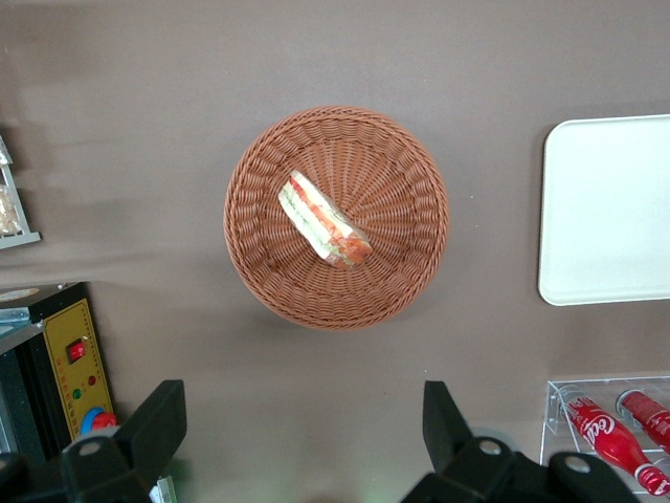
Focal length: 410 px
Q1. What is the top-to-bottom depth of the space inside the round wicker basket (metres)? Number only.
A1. 0.044

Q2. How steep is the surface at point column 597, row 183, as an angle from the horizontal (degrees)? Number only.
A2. 1

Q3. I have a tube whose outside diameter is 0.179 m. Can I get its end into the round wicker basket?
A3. Yes

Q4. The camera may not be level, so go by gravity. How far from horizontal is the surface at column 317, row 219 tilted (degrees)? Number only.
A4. 51

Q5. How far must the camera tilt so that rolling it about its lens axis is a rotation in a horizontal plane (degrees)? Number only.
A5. 12

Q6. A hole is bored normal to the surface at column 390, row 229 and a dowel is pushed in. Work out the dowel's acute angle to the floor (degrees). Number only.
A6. 89

